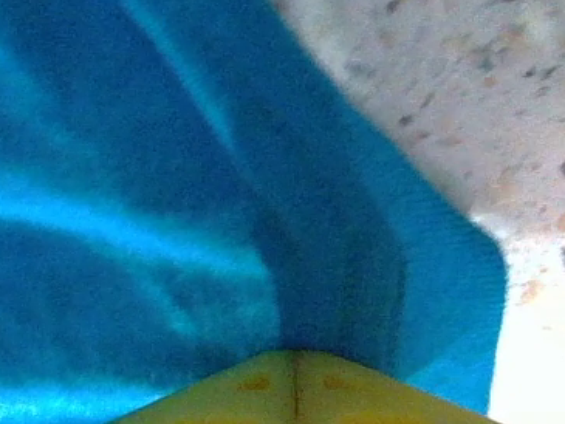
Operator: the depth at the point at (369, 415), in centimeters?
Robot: About 7.3 cm
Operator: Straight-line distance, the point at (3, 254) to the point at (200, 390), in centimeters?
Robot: About 3.3 cm
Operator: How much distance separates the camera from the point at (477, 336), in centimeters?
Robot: About 9.5 cm
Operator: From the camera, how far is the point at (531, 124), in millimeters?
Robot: About 83 mm
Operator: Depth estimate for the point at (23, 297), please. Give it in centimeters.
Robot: About 8.6 cm
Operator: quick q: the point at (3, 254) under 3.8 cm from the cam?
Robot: No
